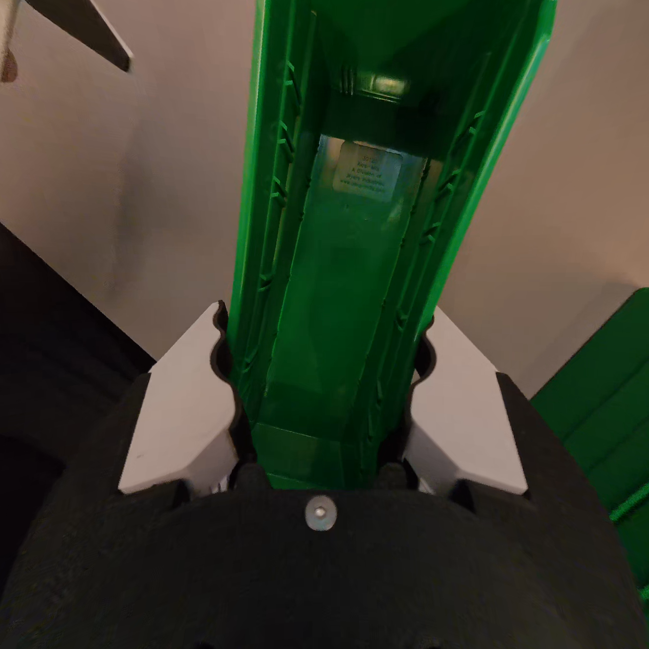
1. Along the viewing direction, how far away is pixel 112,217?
22.6 centimetres
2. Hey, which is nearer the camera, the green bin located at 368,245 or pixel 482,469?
pixel 482,469
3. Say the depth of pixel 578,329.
22.0 centimetres
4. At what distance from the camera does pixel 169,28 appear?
19.2 centimetres
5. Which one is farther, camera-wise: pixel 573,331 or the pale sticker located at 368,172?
pixel 573,331
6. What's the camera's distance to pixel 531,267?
21.2 centimetres
